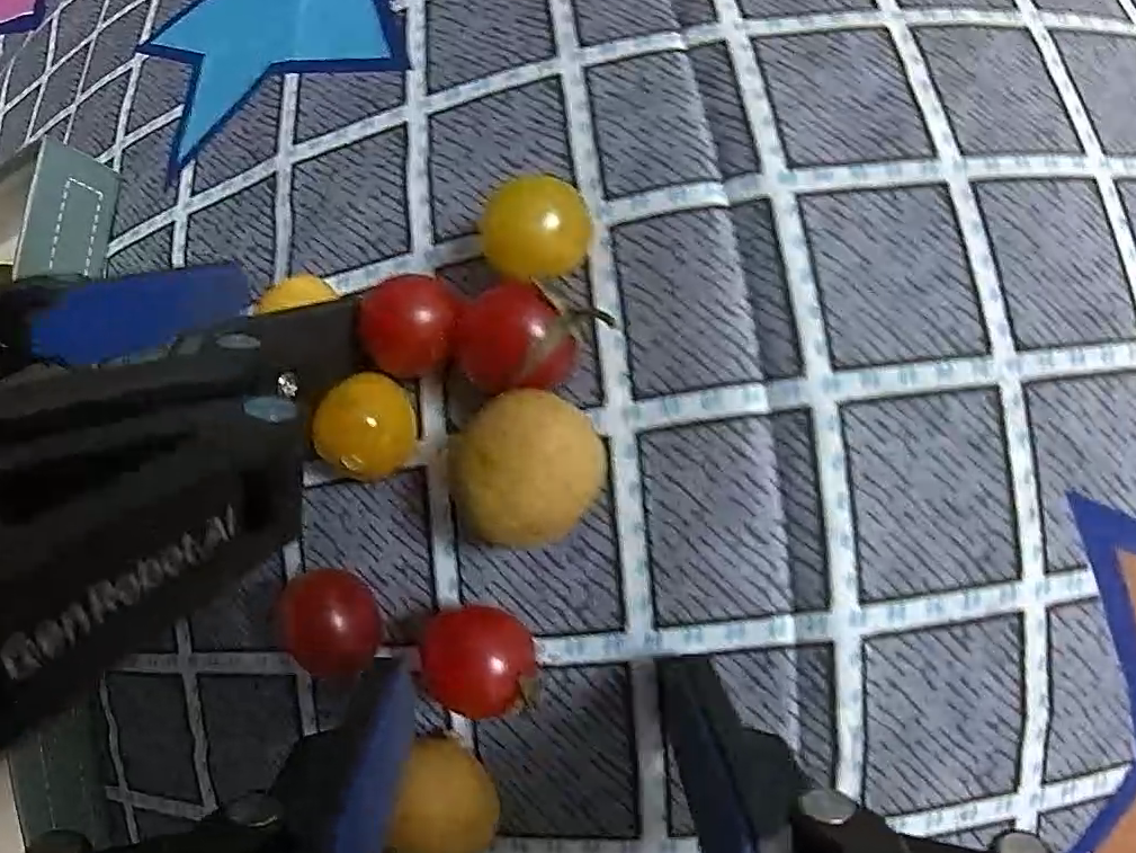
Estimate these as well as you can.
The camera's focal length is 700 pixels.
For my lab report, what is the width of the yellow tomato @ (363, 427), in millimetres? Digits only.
21
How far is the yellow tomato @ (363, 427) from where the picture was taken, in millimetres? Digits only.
131
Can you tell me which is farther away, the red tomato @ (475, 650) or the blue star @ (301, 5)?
blue star
